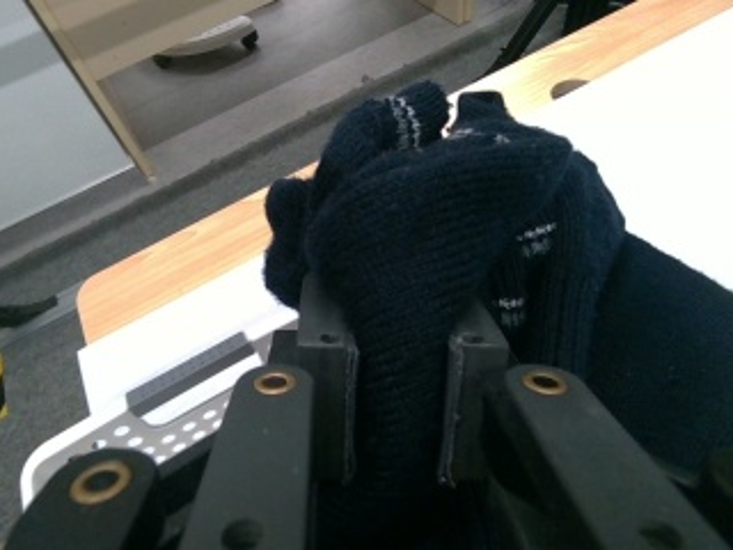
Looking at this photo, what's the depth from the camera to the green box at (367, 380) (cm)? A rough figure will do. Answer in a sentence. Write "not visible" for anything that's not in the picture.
not visible
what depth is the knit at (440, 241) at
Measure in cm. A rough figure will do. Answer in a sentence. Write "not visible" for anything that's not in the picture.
The range from the camera to the knit at (440, 241) is 9 centimetres.
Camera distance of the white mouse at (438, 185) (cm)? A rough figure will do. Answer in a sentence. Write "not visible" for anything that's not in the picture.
not visible
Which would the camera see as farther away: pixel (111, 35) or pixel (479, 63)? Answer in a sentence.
Checking pixel (111, 35) against pixel (479, 63), the farther from the camera turns out to be pixel (479, 63).
